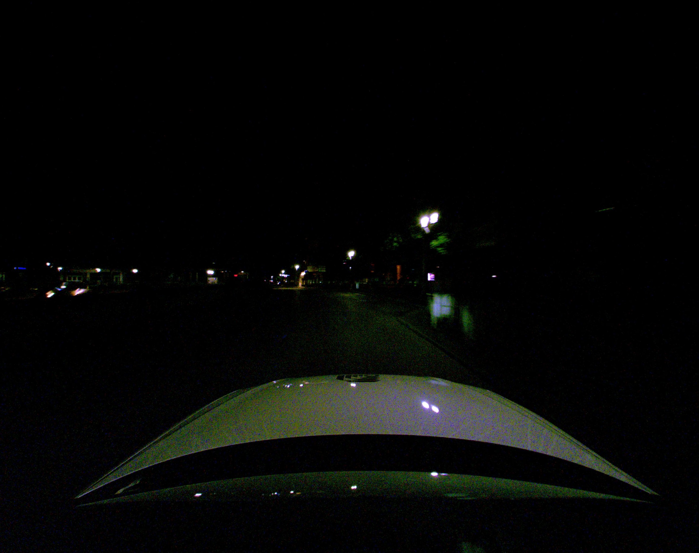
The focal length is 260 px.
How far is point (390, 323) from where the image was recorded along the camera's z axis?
873 centimetres

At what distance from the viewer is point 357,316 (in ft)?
34.4

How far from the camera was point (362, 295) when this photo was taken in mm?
22637

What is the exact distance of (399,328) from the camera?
7730mm

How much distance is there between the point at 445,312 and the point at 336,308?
5.64 metres

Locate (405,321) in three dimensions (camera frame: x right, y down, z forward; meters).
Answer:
(1.66, 1.48, 8.51)

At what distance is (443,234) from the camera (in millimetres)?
18464

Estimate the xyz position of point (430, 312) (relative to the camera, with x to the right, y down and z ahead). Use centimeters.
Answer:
(266, 127, 914)

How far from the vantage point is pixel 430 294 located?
9.28m

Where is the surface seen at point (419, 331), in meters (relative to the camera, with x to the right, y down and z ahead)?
(1.73, 1.50, 6.97)

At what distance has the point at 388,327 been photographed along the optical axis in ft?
26.3

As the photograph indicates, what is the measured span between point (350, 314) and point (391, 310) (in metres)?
2.10

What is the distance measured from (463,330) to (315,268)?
155ft

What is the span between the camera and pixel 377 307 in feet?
44.2

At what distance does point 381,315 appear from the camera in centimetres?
1037
